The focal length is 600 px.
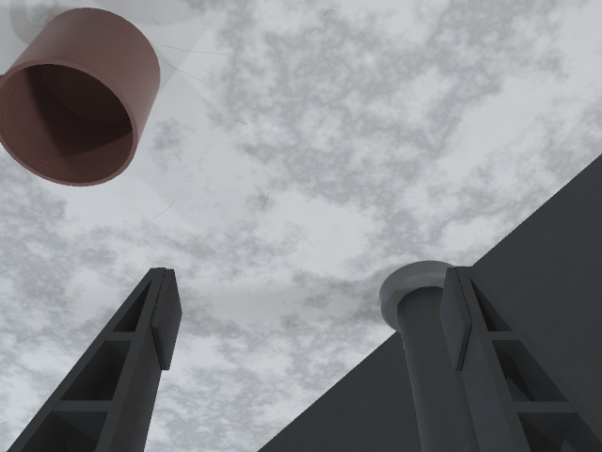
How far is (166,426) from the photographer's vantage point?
0.74 m

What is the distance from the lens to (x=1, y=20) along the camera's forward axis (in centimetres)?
42.1

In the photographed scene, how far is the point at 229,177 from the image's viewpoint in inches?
20.05

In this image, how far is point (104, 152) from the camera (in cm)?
43.2

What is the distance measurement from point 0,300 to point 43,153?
0.843 ft

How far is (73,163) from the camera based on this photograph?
0.42 m

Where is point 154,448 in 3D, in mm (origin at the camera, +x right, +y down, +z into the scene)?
(-190, 290, 771)

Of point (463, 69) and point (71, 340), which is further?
point (71, 340)

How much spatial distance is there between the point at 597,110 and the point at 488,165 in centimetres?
9.2

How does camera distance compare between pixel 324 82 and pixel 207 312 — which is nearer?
pixel 324 82

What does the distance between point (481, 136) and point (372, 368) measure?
5.520 feet

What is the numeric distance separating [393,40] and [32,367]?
0.53m

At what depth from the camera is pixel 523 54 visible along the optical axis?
1.464 ft

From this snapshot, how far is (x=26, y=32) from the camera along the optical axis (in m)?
0.43

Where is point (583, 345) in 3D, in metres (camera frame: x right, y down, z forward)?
(0.947, 0.399, 2.012)

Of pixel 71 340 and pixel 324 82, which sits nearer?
pixel 324 82

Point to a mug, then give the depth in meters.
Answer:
(71,103), 0.458 meters

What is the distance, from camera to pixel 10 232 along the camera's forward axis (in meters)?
0.54
